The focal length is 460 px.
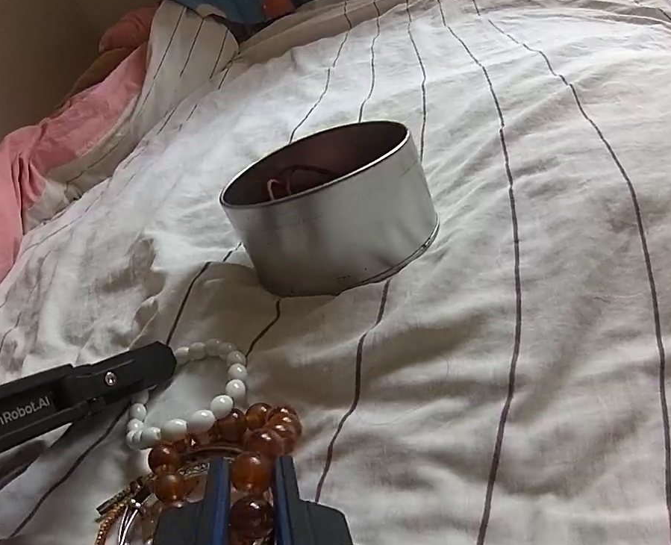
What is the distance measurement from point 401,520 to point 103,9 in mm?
1408

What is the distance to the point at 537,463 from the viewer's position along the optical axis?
0.114 m

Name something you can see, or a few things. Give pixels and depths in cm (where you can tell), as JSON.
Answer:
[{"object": "sheet", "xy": [586, 308], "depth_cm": 14.2}, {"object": "tin", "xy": [339, 241], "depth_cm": 19.2}, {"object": "amber bracelet", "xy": [250, 439]}]

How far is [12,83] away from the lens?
846 mm

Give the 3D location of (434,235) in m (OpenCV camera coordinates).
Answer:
(0.046, -0.018, 0.209)

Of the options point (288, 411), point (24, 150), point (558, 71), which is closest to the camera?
point (288, 411)

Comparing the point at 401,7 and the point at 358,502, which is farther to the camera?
the point at 401,7

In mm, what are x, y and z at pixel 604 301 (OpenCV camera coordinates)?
(95, 5, 141)

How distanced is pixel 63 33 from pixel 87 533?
1321 mm

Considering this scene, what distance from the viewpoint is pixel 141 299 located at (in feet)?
0.828

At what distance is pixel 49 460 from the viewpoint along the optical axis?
159 millimetres

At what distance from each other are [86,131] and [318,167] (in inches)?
19.26

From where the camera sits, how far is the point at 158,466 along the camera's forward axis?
144 mm

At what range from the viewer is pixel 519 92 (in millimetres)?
288

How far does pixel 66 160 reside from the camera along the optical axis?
559 mm

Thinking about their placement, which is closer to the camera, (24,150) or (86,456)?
(86,456)

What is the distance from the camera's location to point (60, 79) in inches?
38.50
